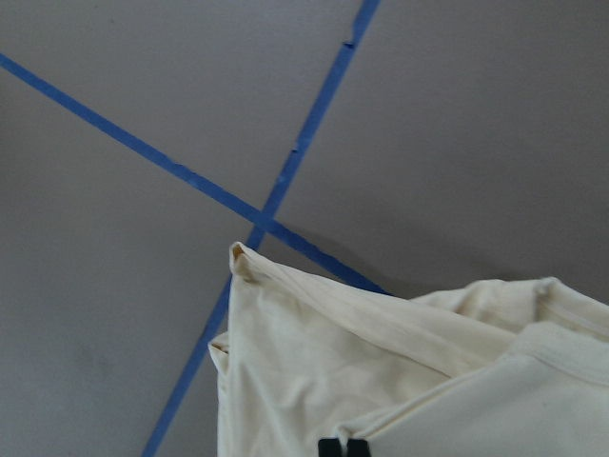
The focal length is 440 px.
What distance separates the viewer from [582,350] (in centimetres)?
20.4

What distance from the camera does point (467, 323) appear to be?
0.765 feet

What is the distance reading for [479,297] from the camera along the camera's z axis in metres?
0.24

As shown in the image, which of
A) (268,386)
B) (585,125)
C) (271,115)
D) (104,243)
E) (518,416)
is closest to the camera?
(518,416)

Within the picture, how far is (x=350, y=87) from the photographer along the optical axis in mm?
277

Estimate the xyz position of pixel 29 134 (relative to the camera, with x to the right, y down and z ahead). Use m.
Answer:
(-0.238, -0.079, 0.378)

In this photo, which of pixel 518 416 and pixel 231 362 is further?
pixel 231 362

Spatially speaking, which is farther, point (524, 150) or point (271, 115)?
point (271, 115)

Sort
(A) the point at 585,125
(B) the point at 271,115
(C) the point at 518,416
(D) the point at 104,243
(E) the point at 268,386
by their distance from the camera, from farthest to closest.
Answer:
(D) the point at 104,243, (B) the point at 271,115, (E) the point at 268,386, (A) the point at 585,125, (C) the point at 518,416

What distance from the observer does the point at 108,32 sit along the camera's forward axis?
1.126 ft

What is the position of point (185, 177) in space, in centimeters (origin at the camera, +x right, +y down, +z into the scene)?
(-8.8, -3.6, 32.2)

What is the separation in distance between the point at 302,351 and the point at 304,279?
0.145 ft

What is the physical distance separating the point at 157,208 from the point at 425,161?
0.20m

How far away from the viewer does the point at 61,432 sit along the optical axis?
14.88 inches

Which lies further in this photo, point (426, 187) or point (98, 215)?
point (98, 215)

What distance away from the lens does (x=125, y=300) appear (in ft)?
1.13

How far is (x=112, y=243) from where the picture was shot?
34.6 cm

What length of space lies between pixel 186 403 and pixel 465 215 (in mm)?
239

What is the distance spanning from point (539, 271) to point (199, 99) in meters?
0.24

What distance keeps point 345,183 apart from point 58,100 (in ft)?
0.84

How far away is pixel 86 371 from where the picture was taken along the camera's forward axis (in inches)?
14.29

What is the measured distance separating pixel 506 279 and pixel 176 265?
22.1 cm

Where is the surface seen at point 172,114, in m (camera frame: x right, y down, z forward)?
(-0.097, -0.082, 0.321)
